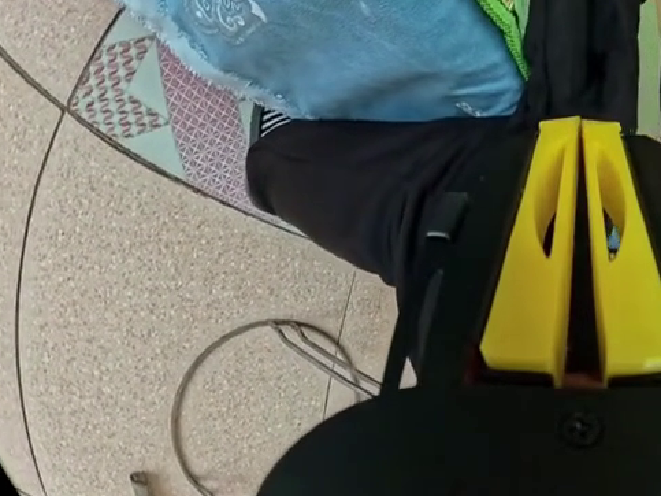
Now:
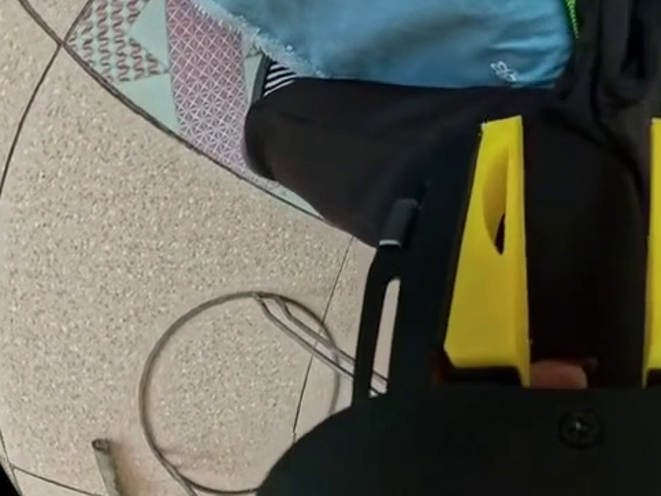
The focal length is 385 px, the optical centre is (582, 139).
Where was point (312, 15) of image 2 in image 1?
[294, 72]
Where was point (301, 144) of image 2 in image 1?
[299, 184]
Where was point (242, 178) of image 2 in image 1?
[249, 215]
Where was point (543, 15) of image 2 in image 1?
[492, 64]
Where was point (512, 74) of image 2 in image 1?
[476, 111]
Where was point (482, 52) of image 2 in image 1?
[444, 97]
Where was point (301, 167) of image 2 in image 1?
[301, 206]
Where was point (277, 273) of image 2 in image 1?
[290, 300]
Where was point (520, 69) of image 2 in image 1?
[481, 108]
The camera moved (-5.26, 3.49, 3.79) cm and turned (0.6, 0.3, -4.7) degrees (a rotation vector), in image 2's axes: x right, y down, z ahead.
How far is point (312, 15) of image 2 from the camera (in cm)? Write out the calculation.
In image 1: (294, 72)
Lens distortion: too large to triangulate
Depth ~ 37.2 cm
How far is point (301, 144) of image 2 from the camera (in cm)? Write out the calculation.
In image 1: (299, 184)
Lens distortion: too large to triangulate
Depth ~ 50.7 cm
